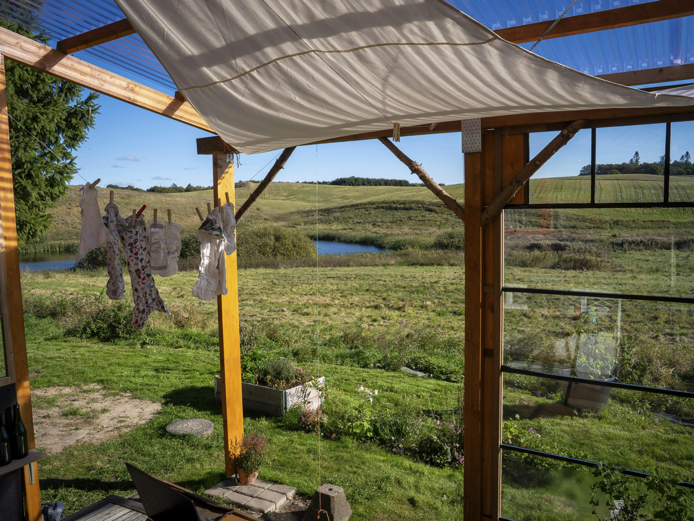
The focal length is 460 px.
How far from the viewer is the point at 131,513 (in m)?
2.50

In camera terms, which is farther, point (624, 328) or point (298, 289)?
point (298, 289)

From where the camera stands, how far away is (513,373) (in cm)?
276

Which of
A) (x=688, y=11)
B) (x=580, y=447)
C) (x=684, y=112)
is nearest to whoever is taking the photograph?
(x=688, y=11)

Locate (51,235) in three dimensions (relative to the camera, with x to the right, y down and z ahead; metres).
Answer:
(-6.96, -0.58, 11.01)

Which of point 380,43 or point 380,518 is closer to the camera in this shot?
point 380,43

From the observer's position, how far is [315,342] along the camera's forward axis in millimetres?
10114

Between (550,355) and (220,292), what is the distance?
207 cm

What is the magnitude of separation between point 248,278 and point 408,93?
38.6 feet

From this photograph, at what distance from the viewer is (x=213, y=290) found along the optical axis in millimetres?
2950

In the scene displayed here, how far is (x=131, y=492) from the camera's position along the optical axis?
3.79m

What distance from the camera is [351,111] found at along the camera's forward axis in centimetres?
200

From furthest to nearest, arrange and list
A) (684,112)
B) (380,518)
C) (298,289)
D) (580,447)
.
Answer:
(298,289) > (380,518) > (580,447) > (684,112)

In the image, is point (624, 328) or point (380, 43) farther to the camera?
point (624, 328)

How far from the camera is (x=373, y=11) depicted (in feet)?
3.95

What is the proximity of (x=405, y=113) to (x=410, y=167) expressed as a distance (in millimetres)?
775

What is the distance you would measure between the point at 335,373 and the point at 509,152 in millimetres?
6134

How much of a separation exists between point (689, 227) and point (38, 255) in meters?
12.3

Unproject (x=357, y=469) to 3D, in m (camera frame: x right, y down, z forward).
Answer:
(0.10, 2.00, 4.43)

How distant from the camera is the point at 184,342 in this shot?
8.83 m

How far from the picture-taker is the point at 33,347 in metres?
7.94

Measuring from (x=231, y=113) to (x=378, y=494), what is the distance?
10.9 ft

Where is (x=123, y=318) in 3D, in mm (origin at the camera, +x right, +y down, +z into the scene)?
(-4209, 1082, 8788)
